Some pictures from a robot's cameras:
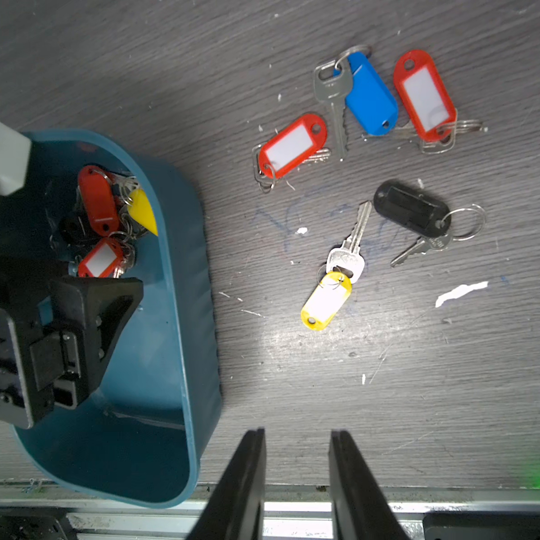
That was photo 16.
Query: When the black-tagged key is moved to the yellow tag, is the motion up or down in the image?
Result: down
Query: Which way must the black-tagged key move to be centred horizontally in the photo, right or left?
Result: left
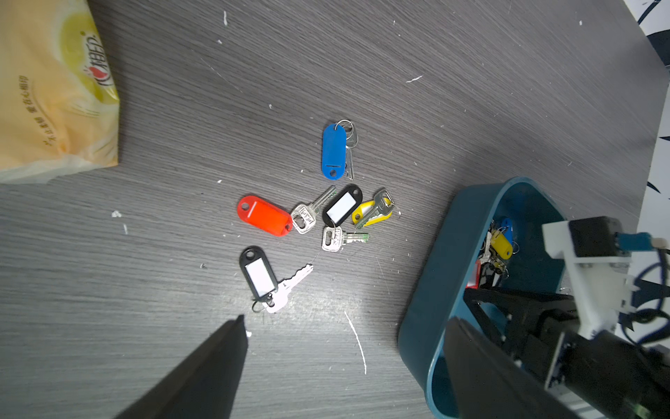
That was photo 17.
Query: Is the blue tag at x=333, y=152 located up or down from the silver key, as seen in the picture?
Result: up
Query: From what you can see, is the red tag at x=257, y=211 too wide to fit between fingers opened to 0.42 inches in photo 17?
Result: yes
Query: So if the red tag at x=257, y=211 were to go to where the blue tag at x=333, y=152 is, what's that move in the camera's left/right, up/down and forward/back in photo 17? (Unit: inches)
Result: right 2.6 inches, up 2.1 inches and forward 0.8 inches
